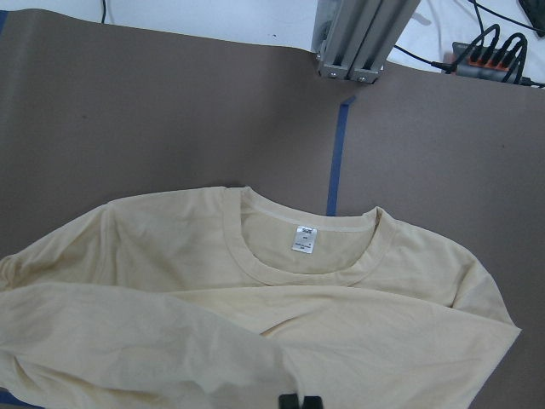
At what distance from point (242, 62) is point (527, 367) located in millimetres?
436

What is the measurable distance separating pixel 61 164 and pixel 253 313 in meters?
0.252

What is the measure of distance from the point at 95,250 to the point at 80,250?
0.015 m

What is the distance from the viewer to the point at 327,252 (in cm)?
40.8

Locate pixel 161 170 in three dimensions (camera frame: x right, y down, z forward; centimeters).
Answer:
(-11.8, -3.8, 41.8)

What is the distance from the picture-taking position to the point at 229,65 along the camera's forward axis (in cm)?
44.6

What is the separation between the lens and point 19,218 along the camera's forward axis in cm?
40.1

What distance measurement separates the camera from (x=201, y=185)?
418 mm

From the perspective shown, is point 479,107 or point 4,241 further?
point 479,107

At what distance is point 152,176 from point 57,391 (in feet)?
0.692

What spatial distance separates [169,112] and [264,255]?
0.187 meters

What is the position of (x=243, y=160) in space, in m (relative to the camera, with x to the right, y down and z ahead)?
(-0.031, -0.050, 0.425)

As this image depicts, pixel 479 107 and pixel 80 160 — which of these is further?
pixel 479 107

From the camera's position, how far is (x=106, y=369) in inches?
12.00

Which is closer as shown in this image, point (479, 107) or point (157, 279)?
point (157, 279)

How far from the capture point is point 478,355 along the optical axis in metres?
0.391

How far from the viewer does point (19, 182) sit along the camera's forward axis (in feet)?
1.342

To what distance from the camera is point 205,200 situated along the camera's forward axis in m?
0.413

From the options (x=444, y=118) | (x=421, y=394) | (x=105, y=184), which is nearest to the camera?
(x=421, y=394)

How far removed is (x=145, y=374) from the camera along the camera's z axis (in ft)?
0.984

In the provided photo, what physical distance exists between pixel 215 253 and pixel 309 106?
19.1 centimetres

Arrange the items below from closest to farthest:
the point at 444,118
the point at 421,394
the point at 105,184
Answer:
the point at 421,394
the point at 105,184
the point at 444,118

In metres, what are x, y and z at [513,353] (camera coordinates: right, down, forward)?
(0.241, 0.146, 0.394)
